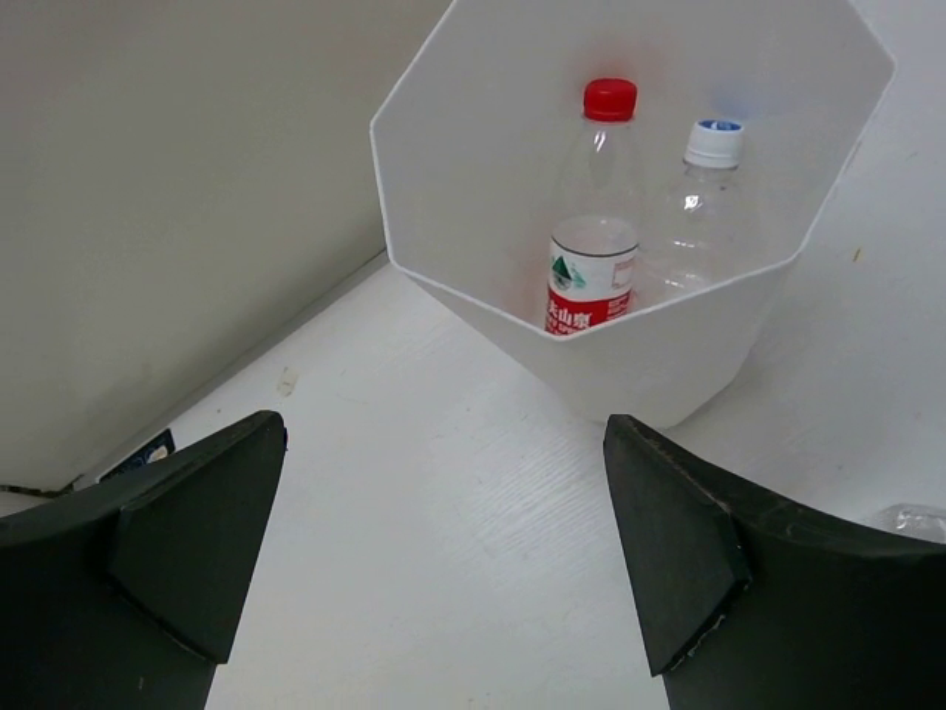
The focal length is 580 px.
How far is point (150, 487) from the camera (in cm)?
9.4
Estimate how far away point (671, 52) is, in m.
0.325
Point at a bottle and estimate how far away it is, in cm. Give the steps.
Pixel: (596, 237)
Endpoints: (557, 203), (641, 212)
Size in the image = √((641 − 557)² + (212 − 203)²) = 84 px
Real size ≈ 6.1 cm
Distance from the camera = focal length × real size / size in the image = 580 × 6.1 / 84 = 42.1 cm
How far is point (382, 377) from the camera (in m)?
0.580
